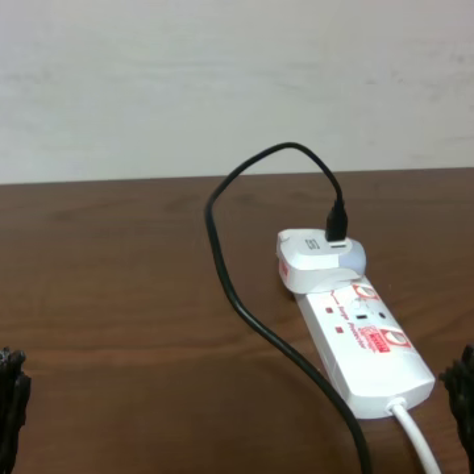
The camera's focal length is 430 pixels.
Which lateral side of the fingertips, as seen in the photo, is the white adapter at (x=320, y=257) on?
Right
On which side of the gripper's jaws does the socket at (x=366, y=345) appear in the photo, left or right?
Right
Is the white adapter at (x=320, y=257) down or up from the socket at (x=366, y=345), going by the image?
Up
